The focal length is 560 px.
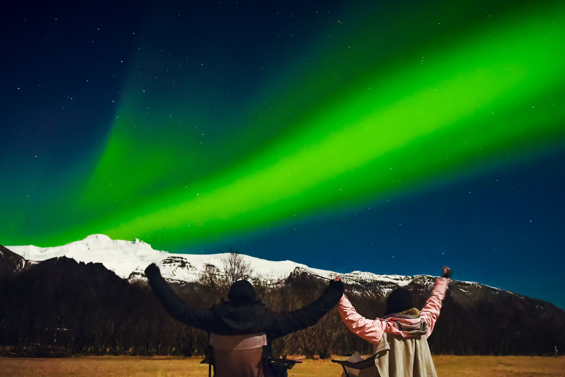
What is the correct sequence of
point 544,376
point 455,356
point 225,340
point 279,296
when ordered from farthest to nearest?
point 455,356, point 279,296, point 544,376, point 225,340

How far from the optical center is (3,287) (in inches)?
2307

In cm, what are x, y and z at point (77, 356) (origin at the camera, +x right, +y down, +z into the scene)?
(-1609, 1326, 4418)

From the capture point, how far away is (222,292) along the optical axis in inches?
1412

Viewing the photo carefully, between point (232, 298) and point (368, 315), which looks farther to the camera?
point (368, 315)

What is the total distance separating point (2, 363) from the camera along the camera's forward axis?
27.0 meters

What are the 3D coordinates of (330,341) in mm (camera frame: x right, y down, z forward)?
(3674, 11781, 42479)

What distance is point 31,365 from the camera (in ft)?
82.7

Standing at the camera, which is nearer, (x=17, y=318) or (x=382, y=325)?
(x=382, y=325)

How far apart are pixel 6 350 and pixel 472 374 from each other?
1680 inches

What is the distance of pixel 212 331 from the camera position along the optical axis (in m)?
5.89

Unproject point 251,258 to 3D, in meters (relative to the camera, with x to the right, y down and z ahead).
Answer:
(-2.14, 4.92, 39.22)

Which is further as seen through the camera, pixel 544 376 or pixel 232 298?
pixel 544 376

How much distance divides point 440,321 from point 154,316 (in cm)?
3215

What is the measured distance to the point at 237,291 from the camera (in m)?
6.09

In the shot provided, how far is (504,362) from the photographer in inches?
1529

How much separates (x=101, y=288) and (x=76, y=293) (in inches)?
345

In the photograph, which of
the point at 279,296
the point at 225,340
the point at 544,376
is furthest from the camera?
the point at 279,296

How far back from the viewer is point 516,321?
77201mm

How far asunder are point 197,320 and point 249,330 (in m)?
0.55

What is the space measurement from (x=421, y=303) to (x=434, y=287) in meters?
69.2

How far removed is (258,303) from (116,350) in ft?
164

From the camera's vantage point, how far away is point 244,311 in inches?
235
